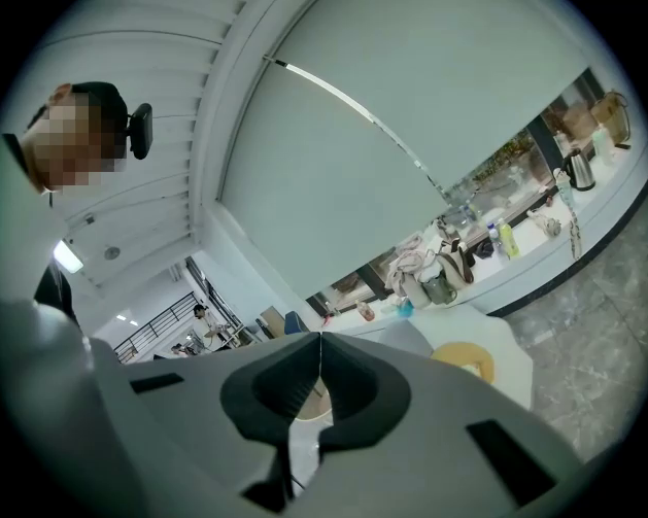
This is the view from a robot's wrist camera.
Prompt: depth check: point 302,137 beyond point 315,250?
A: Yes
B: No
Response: B

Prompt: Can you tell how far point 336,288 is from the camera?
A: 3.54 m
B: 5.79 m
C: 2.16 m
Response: C

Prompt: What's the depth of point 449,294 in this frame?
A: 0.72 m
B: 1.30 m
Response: A

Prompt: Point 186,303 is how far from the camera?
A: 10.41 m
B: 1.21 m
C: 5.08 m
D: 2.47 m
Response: C

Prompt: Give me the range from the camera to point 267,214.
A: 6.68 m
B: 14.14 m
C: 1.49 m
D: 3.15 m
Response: C

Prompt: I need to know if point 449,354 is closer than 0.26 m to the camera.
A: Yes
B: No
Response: B

